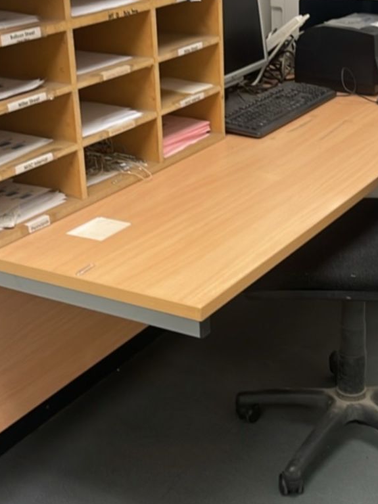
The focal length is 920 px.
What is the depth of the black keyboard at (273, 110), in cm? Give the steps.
Edge pixels: (224, 117), (335, 96)
Real size ≈ 29.6 cm
Apparent size = √((335 − 224)² + (117 − 96)²) = 113 px
Depth = focal length × real size ÷ apparent size = 920 × 29.6 ÷ 113 = 241.0 cm
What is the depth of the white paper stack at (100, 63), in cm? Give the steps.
Edge pixels: (76, 68), (131, 57)
Real size ≈ 11.5 cm
Apparent size = √((131 − 76)² + (68 − 57)²) = 56 px
Depth = focal length × real size ÷ apparent size = 920 × 11.5 ÷ 56 = 188.9 cm
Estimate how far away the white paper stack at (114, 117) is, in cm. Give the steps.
Edge pixels: (81, 120), (141, 116)
Real size ≈ 12.4 cm
Apparent size = √((141 − 81)² + (120 − 116)²) = 60 px
Depth = focal length × real size ÷ apparent size = 920 × 12.4 ÷ 60 = 190.1 cm
